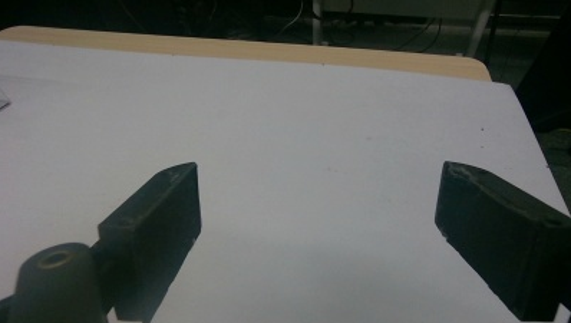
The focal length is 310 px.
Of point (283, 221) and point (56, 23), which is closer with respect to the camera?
point (283, 221)

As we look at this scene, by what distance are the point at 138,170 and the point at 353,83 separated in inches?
8.98

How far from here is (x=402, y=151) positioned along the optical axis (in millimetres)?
259

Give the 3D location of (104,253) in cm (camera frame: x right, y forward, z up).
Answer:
(-3.7, 6.4, -1.9)

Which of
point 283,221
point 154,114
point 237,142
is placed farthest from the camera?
point 154,114

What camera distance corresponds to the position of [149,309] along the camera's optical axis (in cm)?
7.0

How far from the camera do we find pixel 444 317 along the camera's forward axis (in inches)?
6.63

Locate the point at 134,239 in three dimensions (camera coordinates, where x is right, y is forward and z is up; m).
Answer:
(-0.031, 0.063, -0.016)

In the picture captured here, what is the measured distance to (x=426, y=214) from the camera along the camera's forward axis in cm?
21.5

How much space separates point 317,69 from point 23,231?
0.305 metres

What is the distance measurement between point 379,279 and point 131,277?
0.512ft

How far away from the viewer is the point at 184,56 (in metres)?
0.406

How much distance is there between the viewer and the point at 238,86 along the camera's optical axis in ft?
1.132

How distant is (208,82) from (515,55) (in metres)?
1.814

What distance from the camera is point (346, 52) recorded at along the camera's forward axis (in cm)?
42.3

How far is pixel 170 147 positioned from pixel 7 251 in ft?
0.431

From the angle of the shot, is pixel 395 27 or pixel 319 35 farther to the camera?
pixel 395 27

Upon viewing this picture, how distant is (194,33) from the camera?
1729mm

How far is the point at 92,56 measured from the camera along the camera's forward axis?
0.422 m

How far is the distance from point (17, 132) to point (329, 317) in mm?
341

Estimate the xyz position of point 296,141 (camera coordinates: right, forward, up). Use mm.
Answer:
(10, 276, 18)

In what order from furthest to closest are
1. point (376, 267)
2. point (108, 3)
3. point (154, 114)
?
point (108, 3)
point (154, 114)
point (376, 267)
